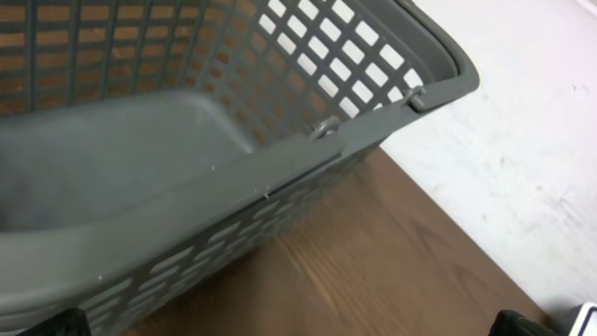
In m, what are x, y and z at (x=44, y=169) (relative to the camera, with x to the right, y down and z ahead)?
(-0.235, 0.002, 0.371)

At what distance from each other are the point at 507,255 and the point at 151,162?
1.919 ft

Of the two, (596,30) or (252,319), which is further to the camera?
(596,30)

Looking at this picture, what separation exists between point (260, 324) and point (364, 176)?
33.4 cm

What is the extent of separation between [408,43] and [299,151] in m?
0.271

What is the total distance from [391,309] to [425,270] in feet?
0.359

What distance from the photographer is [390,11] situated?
39.0 centimetres

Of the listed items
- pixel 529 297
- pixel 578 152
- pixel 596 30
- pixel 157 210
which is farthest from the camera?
pixel 529 297

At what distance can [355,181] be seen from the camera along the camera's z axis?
2.132ft

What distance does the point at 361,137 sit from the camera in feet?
0.630

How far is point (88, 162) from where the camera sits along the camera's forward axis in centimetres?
39.9

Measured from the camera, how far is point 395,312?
506mm

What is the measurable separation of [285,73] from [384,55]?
116 mm

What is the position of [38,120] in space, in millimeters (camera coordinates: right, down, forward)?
(-257, -46, 396)

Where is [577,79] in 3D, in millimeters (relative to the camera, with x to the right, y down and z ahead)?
(380, -120, 563)

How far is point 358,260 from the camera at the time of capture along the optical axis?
535 millimetres

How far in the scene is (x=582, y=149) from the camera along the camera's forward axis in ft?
1.903

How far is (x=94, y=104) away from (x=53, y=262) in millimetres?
392

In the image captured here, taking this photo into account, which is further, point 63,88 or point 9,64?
point 63,88

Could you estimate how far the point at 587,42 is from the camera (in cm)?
54.6

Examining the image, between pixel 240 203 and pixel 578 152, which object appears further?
pixel 578 152

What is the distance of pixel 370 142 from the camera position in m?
0.195

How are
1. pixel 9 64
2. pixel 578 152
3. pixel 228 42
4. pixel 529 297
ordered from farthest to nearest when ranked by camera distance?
pixel 529 297 > pixel 578 152 > pixel 228 42 > pixel 9 64
